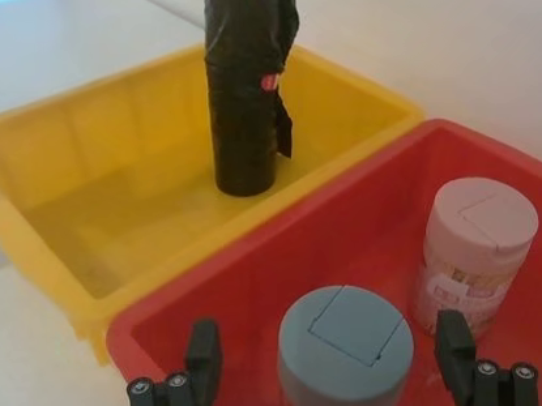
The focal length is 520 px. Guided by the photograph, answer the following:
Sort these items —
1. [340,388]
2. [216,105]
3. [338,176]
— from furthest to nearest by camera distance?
[216,105] → [338,176] → [340,388]

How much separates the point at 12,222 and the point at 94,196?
0.390ft

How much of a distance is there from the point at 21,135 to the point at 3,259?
0.077 metres

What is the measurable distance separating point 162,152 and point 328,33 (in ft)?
0.602

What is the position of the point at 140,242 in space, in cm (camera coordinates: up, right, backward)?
(-2.5, -8.3, -33.4)

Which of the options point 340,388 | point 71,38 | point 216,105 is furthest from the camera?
point 71,38

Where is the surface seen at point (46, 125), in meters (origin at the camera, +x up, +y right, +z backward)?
(0.048, -0.141, -0.334)

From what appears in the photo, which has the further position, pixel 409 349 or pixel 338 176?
pixel 338 176

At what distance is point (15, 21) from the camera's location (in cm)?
59.9

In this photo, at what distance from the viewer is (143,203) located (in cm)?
36.2

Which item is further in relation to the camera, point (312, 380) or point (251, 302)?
point (251, 302)

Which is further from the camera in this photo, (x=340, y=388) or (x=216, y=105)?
(x=216, y=105)

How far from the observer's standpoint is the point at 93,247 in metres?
0.331

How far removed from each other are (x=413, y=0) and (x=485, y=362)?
0.309m

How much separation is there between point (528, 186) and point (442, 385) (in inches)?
4.85

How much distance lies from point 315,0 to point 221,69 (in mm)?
192

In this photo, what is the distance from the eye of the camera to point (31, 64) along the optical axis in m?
0.522

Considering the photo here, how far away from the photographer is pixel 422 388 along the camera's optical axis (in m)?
0.256

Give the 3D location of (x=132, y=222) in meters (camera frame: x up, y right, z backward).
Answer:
(-0.013, -0.091, -0.348)

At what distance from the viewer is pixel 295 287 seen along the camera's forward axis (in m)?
0.283

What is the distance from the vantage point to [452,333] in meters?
0.159

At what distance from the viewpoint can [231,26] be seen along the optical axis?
11.20 inches

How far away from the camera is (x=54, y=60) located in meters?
0.528
